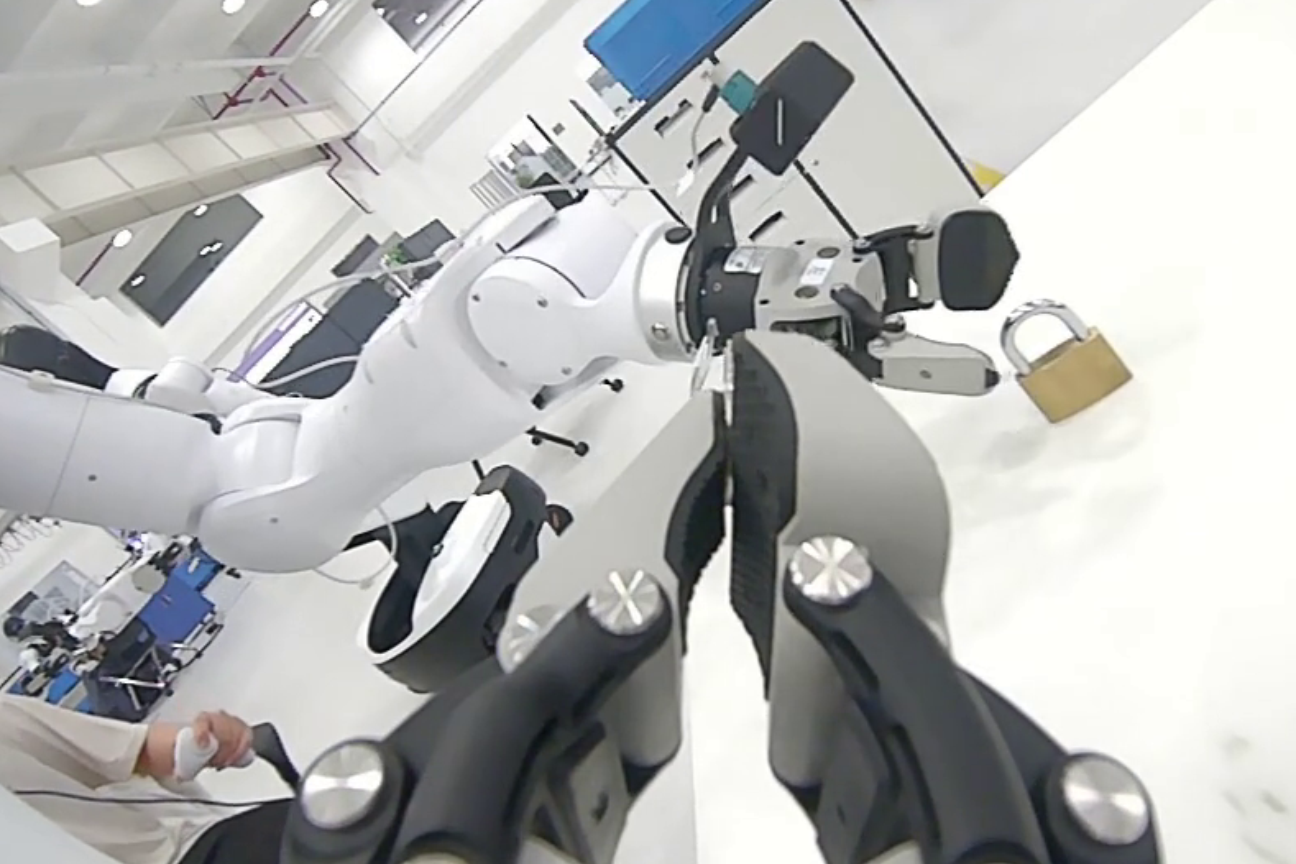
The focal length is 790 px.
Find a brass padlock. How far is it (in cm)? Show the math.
Pixel: (1078, 372)
Opposite edges: (1020, 382), (1095, 328)
Apparent span = √((1095 − 1020)² + (382 − 328)²) = 92 px
Physical span ≈ 4.3 cm
Depth = focal length × physical span / apparent span = 790 × 4.3 / 92 = 36.9 cm
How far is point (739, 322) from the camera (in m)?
0.394
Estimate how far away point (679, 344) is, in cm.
41.3
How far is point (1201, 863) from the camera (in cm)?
21.3
